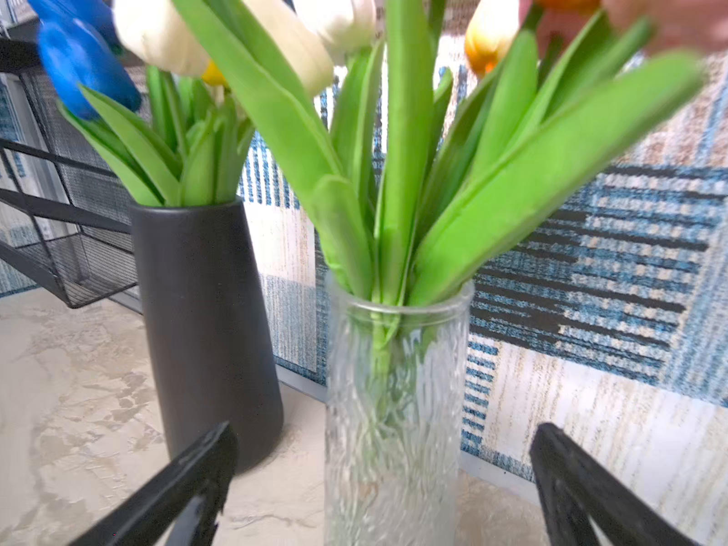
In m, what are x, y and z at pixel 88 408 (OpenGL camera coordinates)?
(-0.288, -0.133, -0.345)

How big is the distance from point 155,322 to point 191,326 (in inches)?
1.14

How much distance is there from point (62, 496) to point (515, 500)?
0.36m

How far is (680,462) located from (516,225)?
0.28m

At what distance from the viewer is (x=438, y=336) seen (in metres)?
0.12

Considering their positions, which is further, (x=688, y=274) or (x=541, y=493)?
(x=688, y=274)

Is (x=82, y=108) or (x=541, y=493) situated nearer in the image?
(x=541, y=493)

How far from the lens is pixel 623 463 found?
0.775 ft

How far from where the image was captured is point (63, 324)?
1.648 feet

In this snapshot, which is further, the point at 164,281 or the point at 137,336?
the point at 137,336

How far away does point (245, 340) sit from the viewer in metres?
0.24

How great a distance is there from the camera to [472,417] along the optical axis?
30.2cm

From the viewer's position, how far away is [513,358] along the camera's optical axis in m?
0.26

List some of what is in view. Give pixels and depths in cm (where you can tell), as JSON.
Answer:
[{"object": "black vase", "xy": [203, 331], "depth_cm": 22.2}, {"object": "ribbed glass vase", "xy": [396, 401]}]

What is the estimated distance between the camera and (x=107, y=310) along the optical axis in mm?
539

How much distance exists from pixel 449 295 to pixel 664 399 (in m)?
0.23

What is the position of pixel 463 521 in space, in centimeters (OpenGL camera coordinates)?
(7.8, -18.1, -23.6)

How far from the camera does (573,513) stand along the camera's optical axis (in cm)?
7.7
